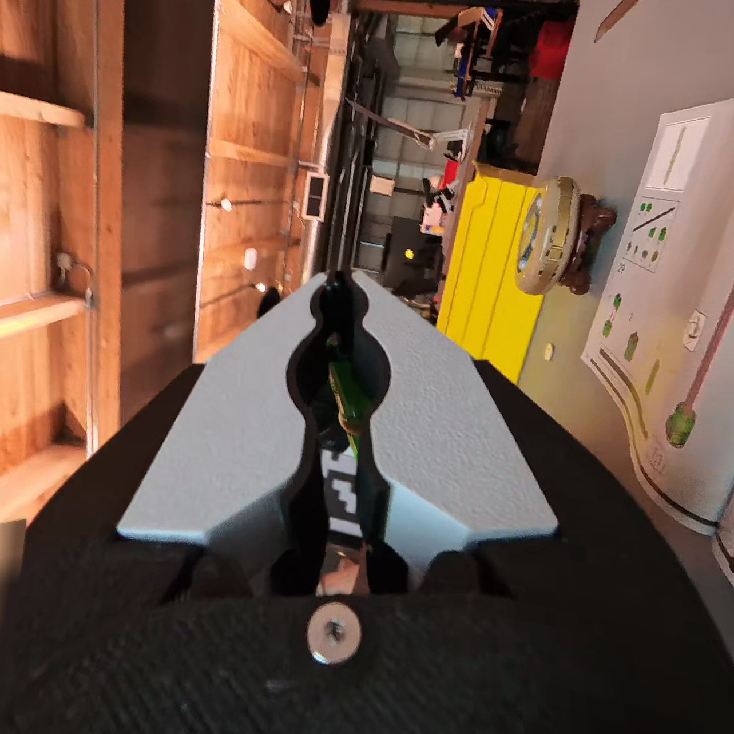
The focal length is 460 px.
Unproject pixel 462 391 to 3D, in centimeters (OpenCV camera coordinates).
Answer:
(1.8, 0.3, 9.0)

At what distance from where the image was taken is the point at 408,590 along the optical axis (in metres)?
0.201

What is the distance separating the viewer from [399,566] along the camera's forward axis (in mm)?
207

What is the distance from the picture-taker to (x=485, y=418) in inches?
3.33

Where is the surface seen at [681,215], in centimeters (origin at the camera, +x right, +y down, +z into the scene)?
(17.5, -8.8, 26.0)

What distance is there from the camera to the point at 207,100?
2656 millimetres

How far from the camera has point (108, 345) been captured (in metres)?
3.397

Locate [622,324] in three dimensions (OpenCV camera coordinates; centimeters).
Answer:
(16.8, -3.3, 31.5)

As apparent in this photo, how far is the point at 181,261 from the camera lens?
10.160 ft

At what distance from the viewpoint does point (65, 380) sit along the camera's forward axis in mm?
3561

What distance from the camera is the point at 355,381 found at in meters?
0.133

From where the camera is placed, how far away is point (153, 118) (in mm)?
2738
